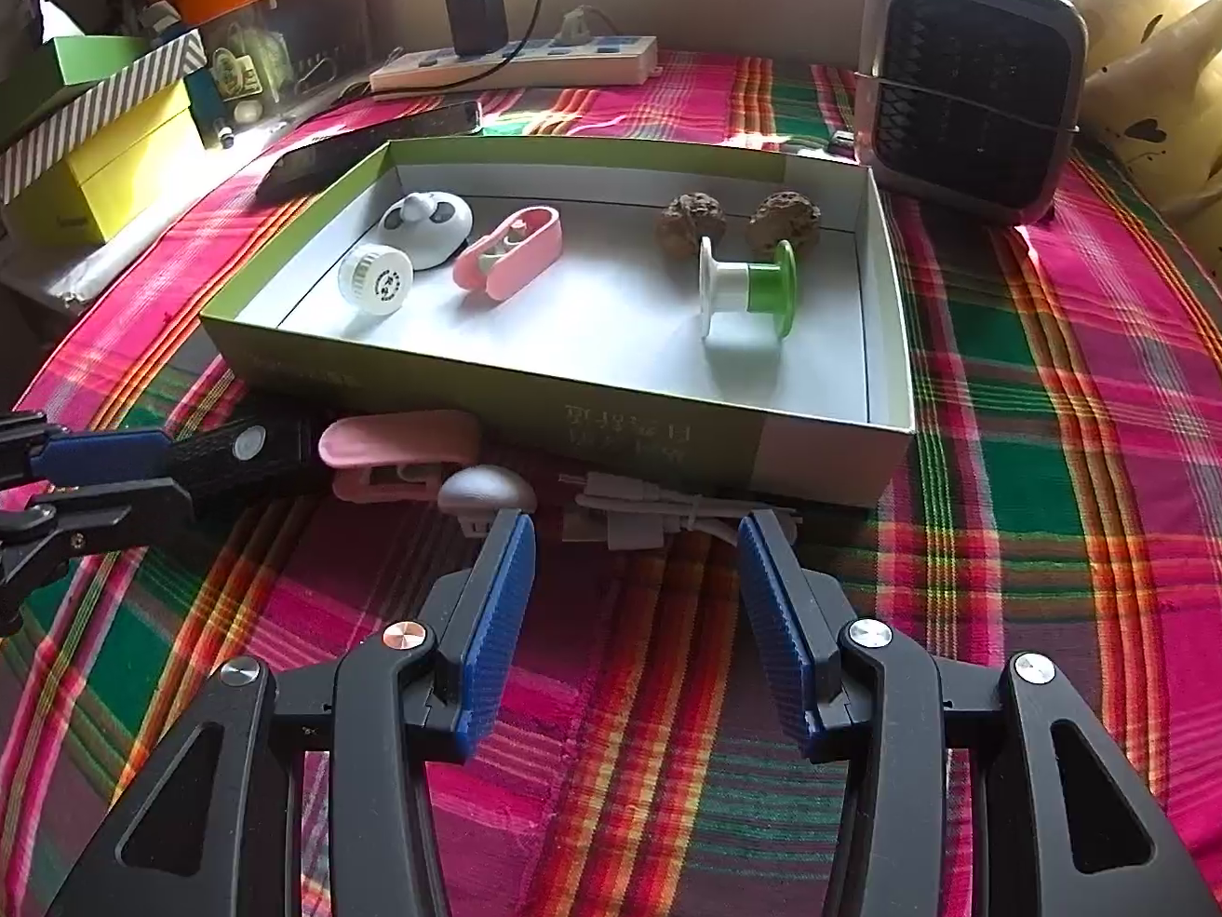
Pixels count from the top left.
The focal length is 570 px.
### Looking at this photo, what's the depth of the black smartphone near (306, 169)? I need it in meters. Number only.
0.318

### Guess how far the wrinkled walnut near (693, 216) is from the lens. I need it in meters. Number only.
0.216

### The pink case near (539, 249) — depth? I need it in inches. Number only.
8.8

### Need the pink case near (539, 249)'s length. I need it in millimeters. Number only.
47

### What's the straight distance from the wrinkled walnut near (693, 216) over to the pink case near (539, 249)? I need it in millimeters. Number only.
63

